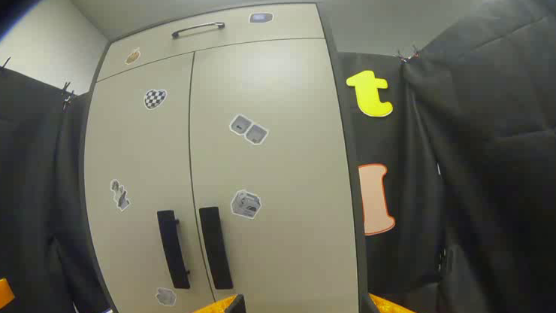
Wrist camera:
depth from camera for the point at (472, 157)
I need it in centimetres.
63.2 centimetres, roughly.
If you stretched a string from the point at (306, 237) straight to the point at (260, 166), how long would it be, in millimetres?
That's roughly 140 millimetres.
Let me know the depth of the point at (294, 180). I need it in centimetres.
About 35.9 centimetres.
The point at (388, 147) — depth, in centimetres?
I'd estimate 92.8 centimetres.
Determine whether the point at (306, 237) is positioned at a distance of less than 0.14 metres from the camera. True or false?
False
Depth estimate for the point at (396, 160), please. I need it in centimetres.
The point at (396, 160) sits about 91.5 centimetres away.
